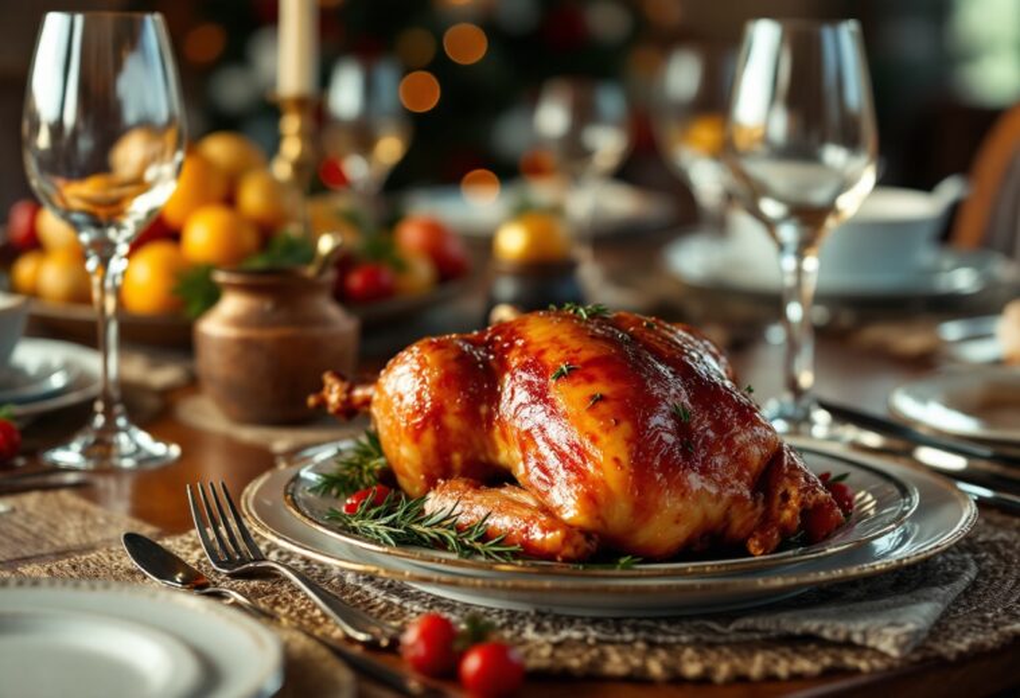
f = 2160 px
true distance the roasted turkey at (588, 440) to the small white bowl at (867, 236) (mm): 715
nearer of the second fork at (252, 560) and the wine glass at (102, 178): second fork
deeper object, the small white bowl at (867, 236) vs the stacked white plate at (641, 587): small white bowl
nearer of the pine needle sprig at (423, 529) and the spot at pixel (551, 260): pine needle sprig at (423, 529)
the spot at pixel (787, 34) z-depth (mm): 1130
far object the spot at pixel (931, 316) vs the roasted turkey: spot at pixel (931, 316)
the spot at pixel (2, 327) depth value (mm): 1173
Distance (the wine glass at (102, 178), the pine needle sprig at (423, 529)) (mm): 325
